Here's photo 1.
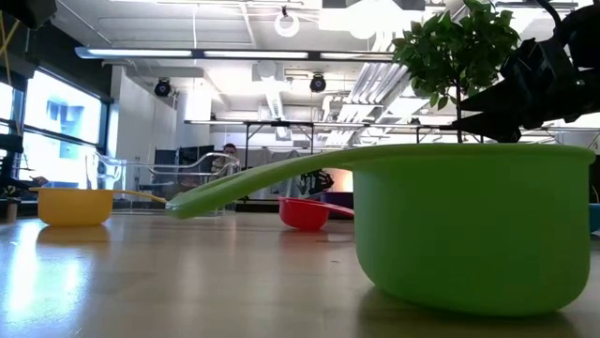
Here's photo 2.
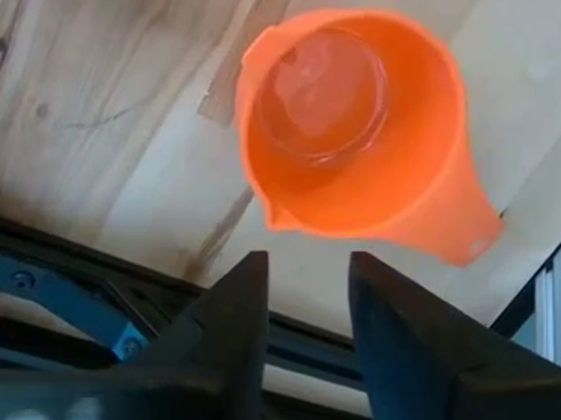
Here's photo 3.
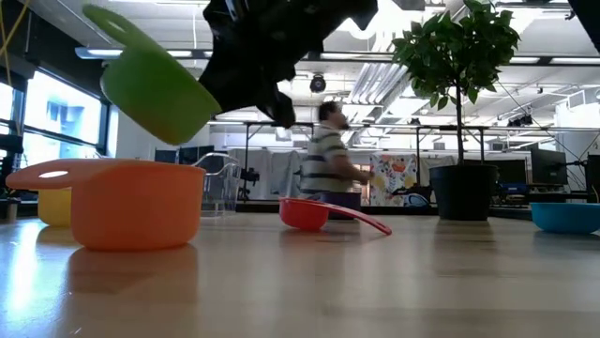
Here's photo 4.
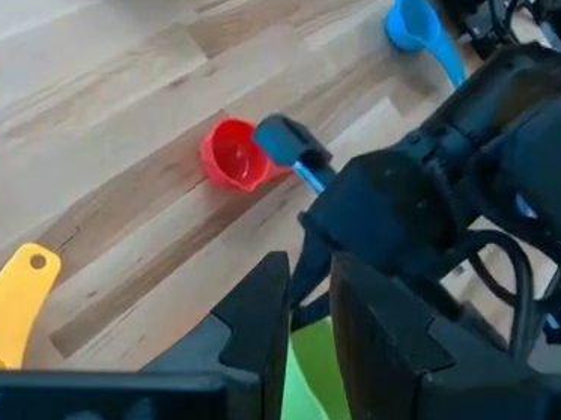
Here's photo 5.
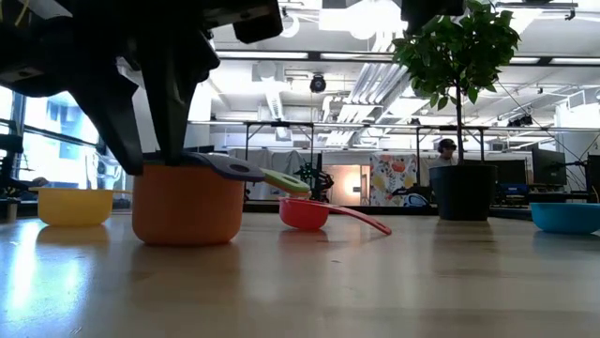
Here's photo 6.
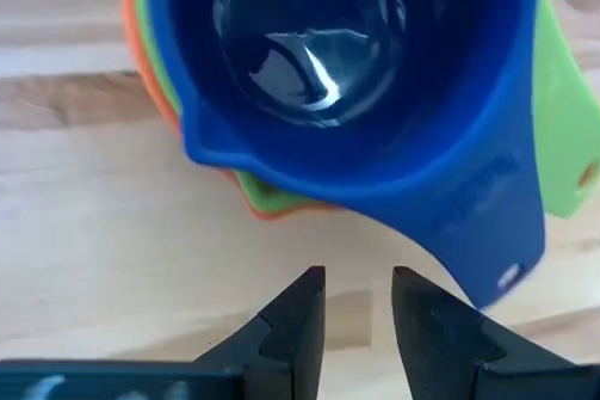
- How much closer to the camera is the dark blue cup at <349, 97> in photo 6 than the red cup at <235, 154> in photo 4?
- 12.2 in.
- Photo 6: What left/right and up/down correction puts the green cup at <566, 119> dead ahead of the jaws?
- 2.1 in to the right, 1.8 in up.
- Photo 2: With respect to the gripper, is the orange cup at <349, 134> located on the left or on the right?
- Right.
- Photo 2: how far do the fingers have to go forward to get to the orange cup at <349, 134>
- 5.2 in.
